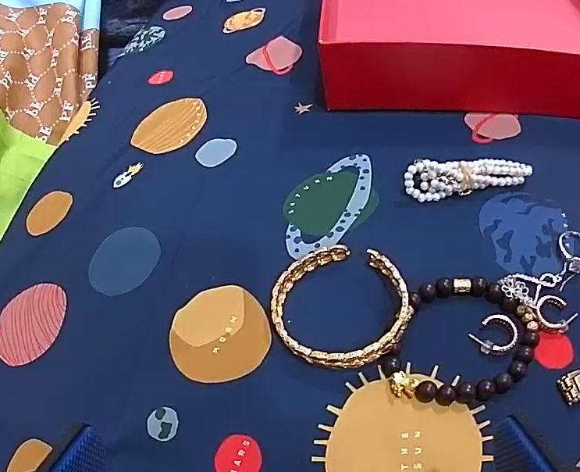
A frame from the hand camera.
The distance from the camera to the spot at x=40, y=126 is 372 mm.
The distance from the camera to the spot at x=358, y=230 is 230 mm.
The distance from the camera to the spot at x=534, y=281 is 199 mm.
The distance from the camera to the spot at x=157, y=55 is 374 mm.
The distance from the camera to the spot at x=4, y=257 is 258 mm.
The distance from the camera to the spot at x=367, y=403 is 178 mm.
